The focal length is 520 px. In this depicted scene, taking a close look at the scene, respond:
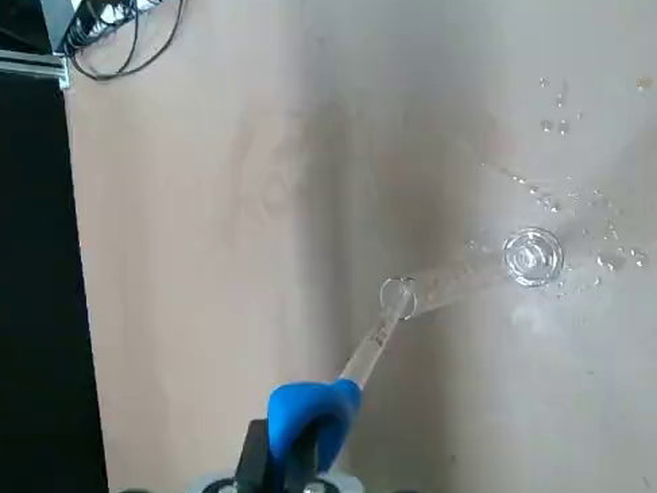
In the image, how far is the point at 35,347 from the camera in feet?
4.08

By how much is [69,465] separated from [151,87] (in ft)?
3.21

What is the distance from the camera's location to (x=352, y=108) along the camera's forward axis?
67.2 cm

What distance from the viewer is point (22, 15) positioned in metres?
1.88

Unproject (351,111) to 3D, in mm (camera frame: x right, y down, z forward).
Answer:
(29, -172, 674)

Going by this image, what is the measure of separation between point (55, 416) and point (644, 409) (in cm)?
129.4

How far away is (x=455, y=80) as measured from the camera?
22.54 inches

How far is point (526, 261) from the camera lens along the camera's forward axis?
21.20 inches

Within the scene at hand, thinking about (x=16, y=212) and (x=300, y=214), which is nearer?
(x=300, y=214)

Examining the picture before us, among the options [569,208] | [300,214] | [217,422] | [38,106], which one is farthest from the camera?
[38,106]

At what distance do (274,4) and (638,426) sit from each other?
68.1 centimetres

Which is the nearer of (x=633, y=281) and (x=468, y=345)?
(x=633, y=281)

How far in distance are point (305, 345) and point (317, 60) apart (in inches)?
15.86

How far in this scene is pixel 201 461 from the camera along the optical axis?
102.1 centimetres

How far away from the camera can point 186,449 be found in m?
1.06

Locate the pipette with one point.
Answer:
(373, 351)

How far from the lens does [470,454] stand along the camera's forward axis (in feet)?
1.98

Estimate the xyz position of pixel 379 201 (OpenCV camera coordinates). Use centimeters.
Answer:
(6.4, -5.5, 65.8)
